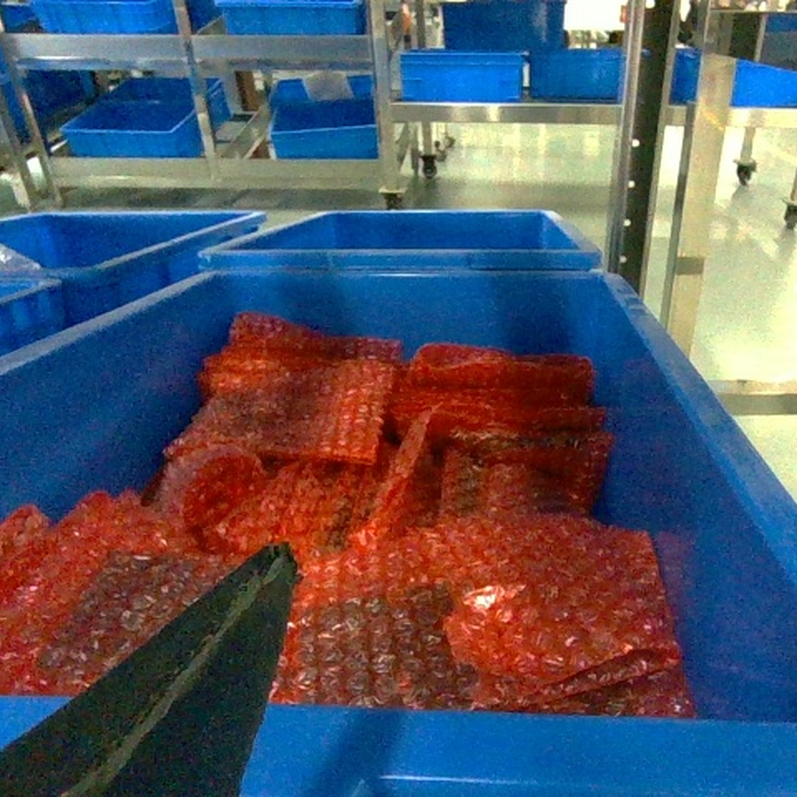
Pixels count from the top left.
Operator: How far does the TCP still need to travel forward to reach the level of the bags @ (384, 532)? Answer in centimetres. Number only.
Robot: 17.6
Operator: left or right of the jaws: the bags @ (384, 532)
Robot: left
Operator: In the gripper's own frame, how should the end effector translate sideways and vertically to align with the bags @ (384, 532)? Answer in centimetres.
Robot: left: 6.7, then down: 14.5
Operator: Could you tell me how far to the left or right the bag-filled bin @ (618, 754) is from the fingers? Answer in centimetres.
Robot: right: 1.4
